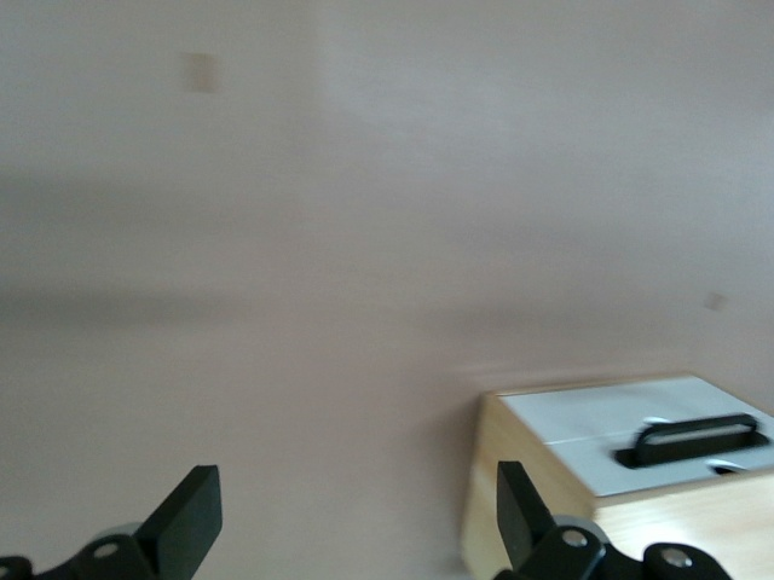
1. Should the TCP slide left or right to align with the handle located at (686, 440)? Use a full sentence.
To bring the tool in line with the handle located at (686, 440), nudge it right.
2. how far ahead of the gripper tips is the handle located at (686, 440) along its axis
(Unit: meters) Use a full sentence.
Looking down the gripper's axis, the fingertips are behind the handle located at (686, 440) by 0.297 meters.
